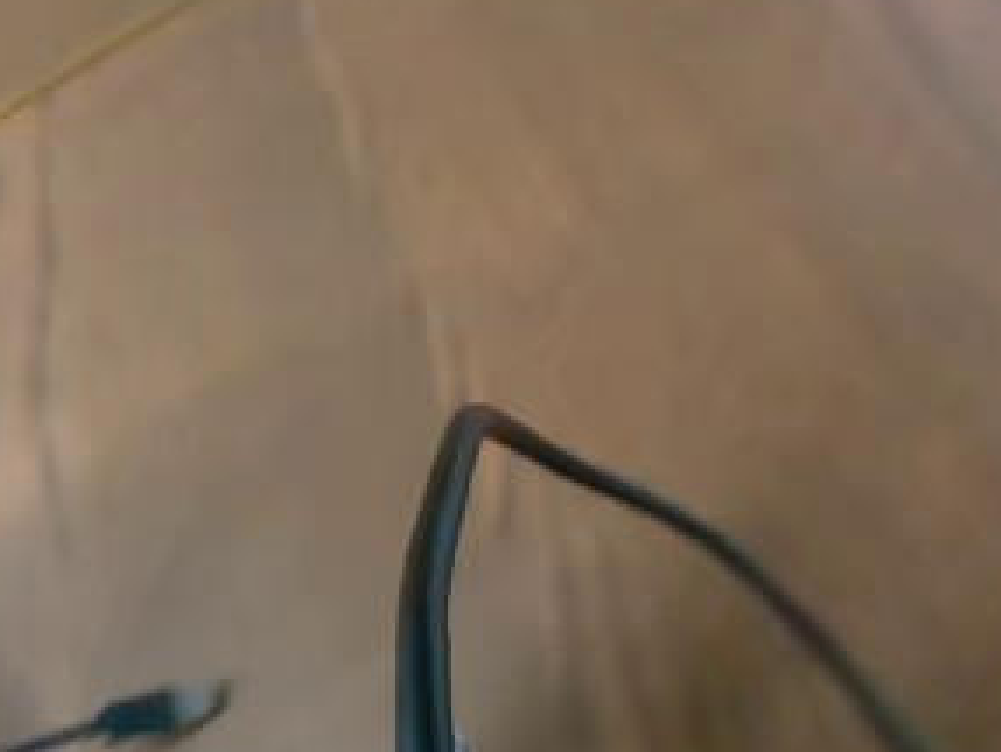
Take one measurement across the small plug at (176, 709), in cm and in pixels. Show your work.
Physical span ≈ 5.0 cm
Endpoints: (95, 719), (227, 703)
Span in pixels = √((227 − 95)² + (719 − 703)²) = 133 px
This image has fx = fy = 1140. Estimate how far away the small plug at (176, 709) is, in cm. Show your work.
Depth = focal length × physical span / span in pixels = 1140 × 5.0 / 133 = 42.9 cm
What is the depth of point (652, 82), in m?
0.508
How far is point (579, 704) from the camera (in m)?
0.356
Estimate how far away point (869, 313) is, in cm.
39.1
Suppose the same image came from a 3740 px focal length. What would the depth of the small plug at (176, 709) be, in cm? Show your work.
Depth = focal length × physical span / span in pixels = 3740 × 5.0 / 133 = 140.6 cm
